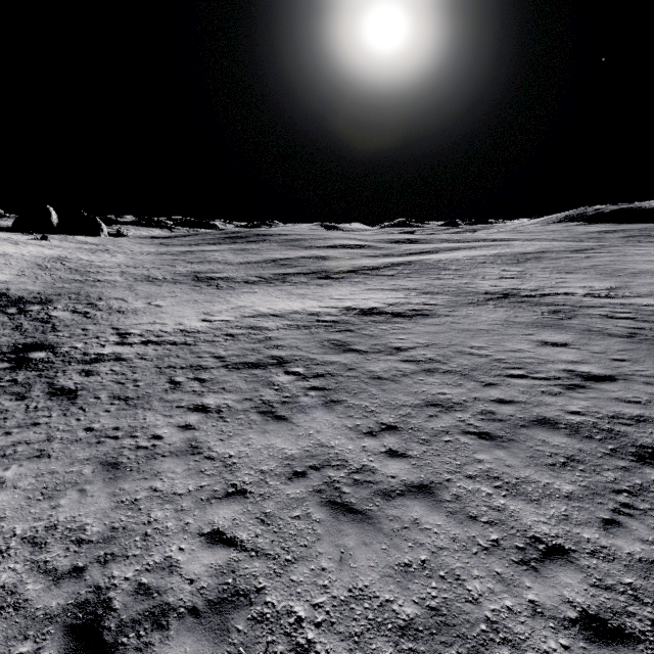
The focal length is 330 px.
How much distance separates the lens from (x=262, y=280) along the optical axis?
37156 millimetres

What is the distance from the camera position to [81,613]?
488 cm

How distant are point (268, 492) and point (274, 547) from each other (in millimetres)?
1299

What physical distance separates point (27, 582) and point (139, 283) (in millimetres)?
33621

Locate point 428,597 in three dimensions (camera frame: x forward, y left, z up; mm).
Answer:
(4801, -1493, -3968)

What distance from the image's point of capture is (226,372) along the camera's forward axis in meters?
13.1

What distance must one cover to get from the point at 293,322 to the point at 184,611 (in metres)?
15.9

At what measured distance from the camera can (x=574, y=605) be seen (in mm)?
4574

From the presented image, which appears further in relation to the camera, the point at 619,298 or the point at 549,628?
the point at 619,298

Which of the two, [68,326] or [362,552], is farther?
[68,326]

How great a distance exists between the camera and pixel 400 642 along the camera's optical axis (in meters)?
4.32

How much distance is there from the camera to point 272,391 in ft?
36.9

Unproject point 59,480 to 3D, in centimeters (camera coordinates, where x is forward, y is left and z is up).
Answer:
(762, 622, -358)

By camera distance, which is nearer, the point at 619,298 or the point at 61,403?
the point at 61,403

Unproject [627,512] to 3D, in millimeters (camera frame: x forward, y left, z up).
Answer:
(5887, -5418, -3339)

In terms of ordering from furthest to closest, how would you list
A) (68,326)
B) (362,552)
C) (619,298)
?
(68,326) > (619,298) > (362,552)

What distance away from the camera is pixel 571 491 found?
6414mm

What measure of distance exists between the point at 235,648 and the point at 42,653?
2.65 meters

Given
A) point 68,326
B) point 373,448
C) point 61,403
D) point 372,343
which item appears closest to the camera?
point 373,448

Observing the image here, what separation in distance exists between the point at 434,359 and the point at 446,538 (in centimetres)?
801

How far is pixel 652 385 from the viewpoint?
958 centimetres

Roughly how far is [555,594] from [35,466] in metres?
11.1

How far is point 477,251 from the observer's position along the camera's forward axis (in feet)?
149
